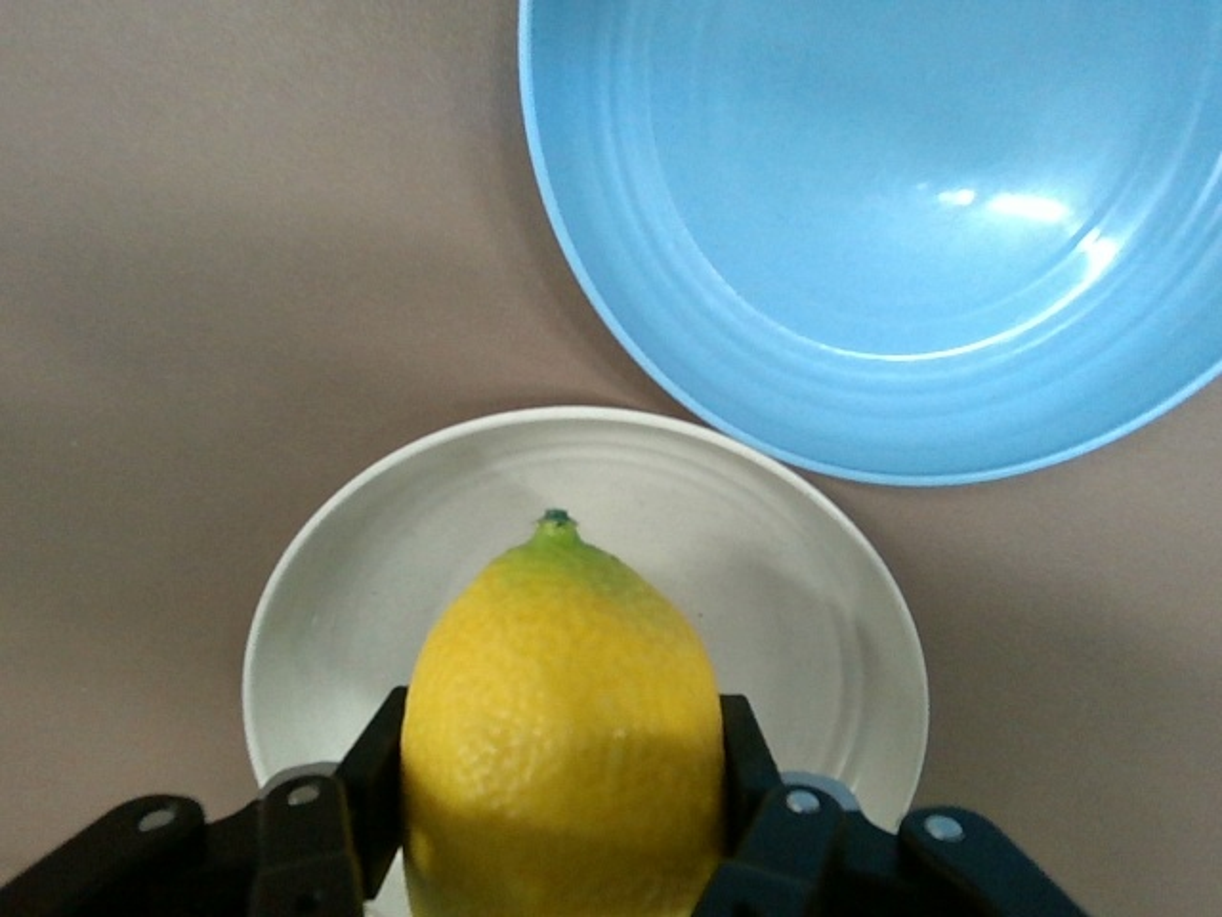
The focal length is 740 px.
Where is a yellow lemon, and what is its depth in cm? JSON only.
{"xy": [562, 725], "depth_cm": 10.8}
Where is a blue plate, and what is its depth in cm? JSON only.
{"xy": [905, 239], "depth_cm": 19.2}
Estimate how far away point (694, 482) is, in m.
0.21
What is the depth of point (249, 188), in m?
0.19
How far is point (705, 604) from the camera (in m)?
0.22
